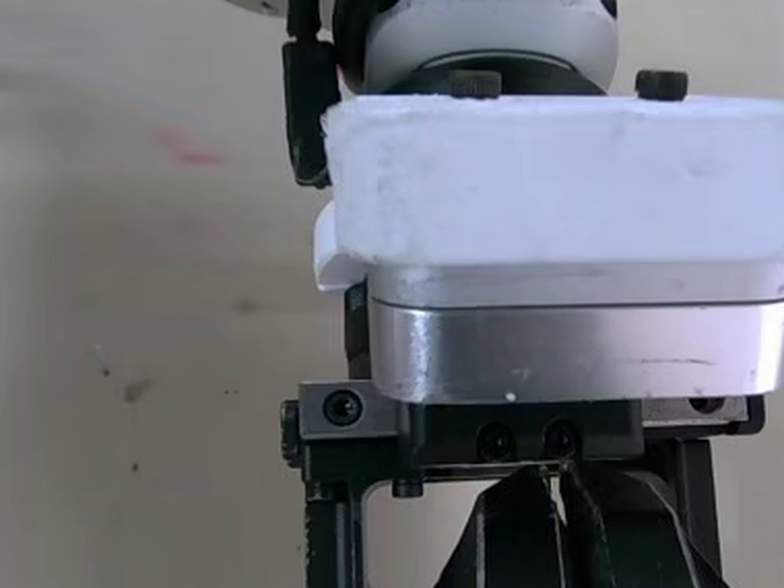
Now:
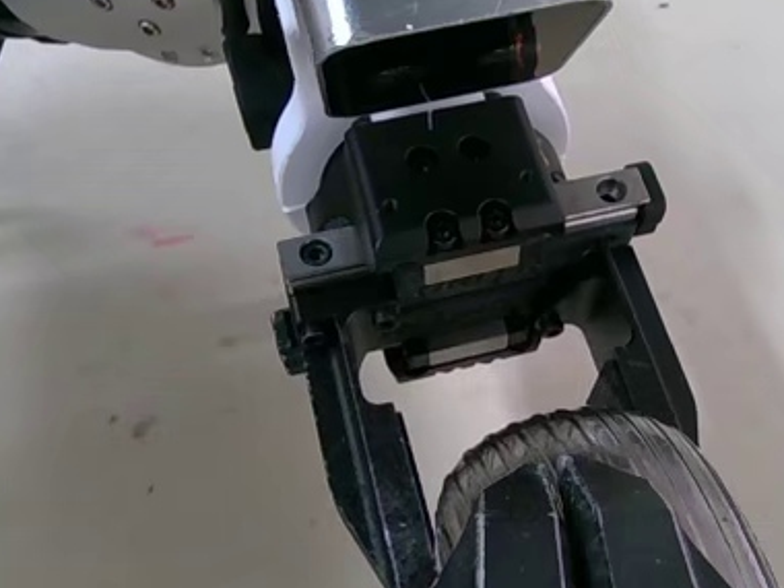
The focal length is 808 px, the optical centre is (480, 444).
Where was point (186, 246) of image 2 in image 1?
[213, 169]
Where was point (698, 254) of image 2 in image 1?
hidden
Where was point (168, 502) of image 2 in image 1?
[150, 486]
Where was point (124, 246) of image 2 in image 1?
[144, 153]
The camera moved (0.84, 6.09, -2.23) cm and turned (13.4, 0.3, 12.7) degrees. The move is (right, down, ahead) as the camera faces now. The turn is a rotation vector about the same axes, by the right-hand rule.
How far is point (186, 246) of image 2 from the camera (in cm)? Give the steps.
Match in image 1: (213, 169)
Lens distortion: small
With the camera's turn undone = (213, 169) rotated by (-13.4, -0.3, -12.7) degrees = (188, 428)
Disparity in y = 428 - 246 = 182 px
Pixels from centre = 428 - 444 = -16 px
Depth = (focal length * move down - pixels from centre * move ahead) / disparity = (808 * 6.09 - (-16) * (-2.23)) / 182 = (4920.72 - 35.68) / 182 = 4885.04 / 182 = 26.8 cm
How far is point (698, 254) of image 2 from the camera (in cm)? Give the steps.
Match in image 1: hidden, so can't triangulate
Estimated depth ≈ 26.2 cm
